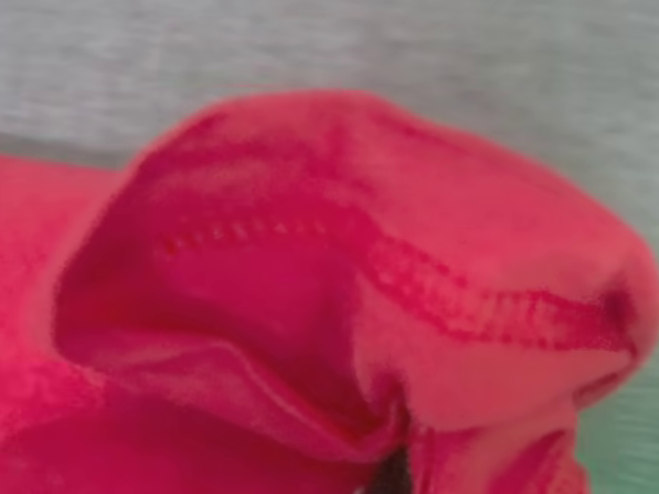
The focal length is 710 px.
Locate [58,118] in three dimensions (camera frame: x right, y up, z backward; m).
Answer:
(-0.048, 0.023, -0.138)

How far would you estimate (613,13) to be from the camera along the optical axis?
116 millimetres

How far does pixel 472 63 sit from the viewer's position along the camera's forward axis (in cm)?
12.0

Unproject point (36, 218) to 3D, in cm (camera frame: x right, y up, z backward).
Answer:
(-4.8, 0.4, -12.6)

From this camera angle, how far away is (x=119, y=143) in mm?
134

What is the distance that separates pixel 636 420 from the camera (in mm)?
106

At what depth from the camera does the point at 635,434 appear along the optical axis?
0.348ft

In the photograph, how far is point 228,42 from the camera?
0.432ft

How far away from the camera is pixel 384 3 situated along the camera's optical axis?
4.95 inches

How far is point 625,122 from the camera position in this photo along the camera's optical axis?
0.112m

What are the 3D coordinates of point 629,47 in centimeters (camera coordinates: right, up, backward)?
(4.9, 3.3, -11.4)

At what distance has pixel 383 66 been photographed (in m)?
0.124
